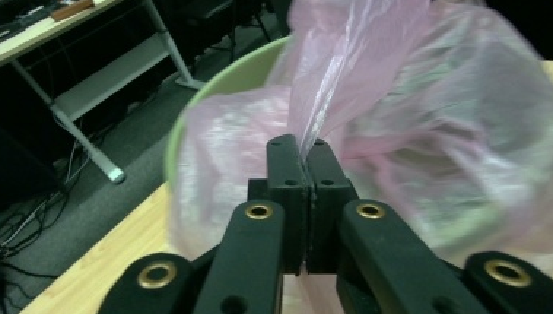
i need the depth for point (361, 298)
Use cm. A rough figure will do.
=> The camera is 7 centimetres from point (361, 298).
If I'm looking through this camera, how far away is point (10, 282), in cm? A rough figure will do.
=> Close to 129 centimetres.
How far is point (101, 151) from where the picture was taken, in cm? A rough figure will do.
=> Around 183 centimetres.
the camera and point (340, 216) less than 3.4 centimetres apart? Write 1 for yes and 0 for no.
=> 0
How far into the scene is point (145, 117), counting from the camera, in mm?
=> Close to 1975 millimetres.
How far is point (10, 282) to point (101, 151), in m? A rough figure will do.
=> roughly 0.79 metres
